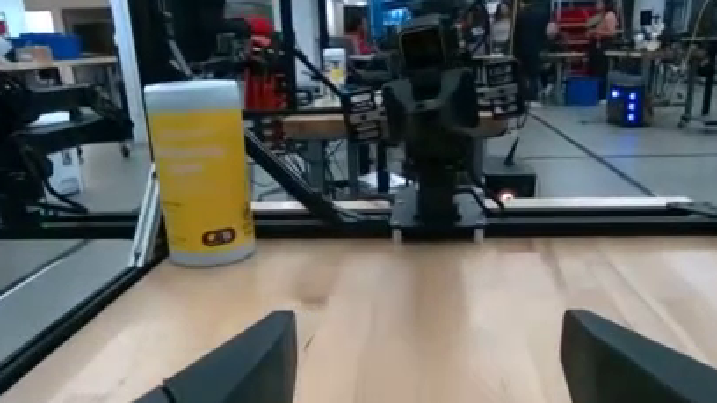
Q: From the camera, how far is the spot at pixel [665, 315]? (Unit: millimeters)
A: about 511 mm
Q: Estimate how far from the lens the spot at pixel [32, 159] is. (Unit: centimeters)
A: about 82.7 cm
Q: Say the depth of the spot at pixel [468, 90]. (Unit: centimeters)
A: about 55.9 cm
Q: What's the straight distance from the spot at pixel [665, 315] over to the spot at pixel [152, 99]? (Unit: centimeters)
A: about 58.1 cm
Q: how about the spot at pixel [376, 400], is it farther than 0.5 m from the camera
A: nope
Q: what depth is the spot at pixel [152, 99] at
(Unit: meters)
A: about 0.657 m
